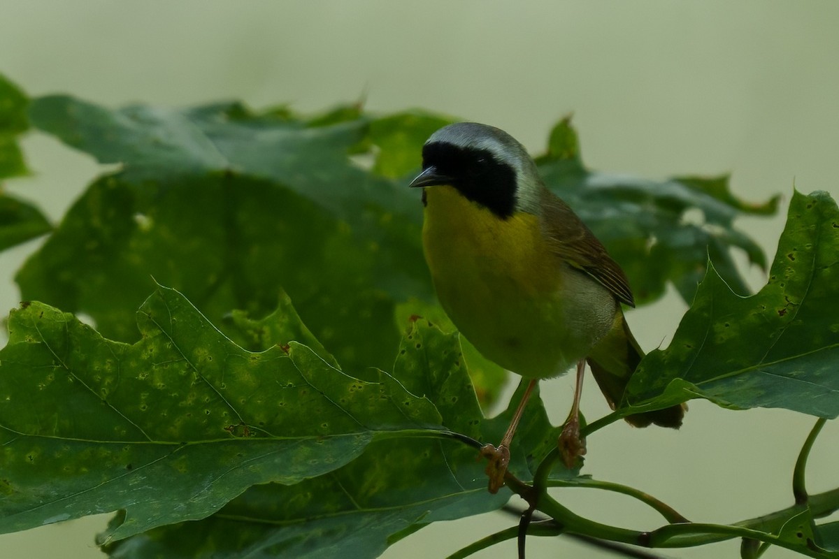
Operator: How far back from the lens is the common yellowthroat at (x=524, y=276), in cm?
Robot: I'd estimate 31.9 cm.
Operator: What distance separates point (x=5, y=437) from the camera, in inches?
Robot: 10.2 in or so.
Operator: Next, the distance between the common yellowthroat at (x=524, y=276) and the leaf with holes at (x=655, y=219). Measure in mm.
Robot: Roughly 98 mm.
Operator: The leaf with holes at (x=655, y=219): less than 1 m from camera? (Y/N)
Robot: Y.
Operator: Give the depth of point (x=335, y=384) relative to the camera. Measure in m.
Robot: Its depth is about 0.262 m.
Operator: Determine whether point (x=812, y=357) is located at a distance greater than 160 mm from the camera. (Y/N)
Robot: Y.
